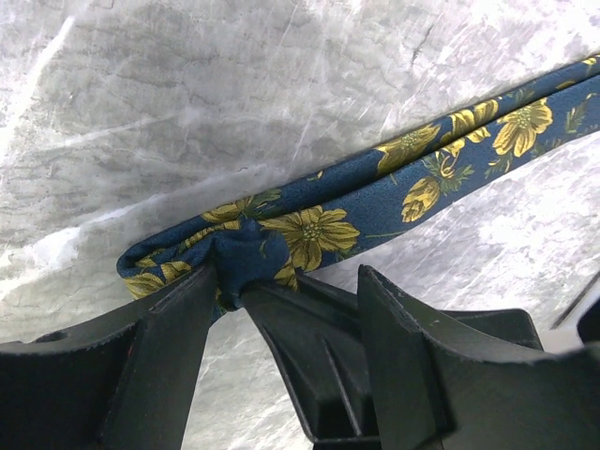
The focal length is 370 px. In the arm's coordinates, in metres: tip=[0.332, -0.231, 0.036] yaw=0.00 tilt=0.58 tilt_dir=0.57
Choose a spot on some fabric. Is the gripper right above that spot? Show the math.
Fabric: pixel (305, 225)
Where the gripper would land: (258, 237)
Error right in the image ≈ 0.017 m
Error up in the image ≈ 0.009 m
Image right, in the arm's axes = (cos(yaw), sin(yaw)) = (cos(0.00), sin(0.00)) = (1.000, 0.000)
Image up, in the arm's axes = (-sin(yaw), cos(yaw)) = (0.000, 1.000)
Move = error right × image right + error up × image up = 0.017 × (1.000, 0.000) + 0.009 × (0.000, 1.000) = (0.017, 0.009) m
New position = tip + move = (0.332, -0.231) + (0.017, 0.009) = (0.349, -0.222) m
Distance to move = √(0.017² + 0.009²) = 0.019 m
Lined up (within 0.02 m)? 0.019 < 0.02, so yes
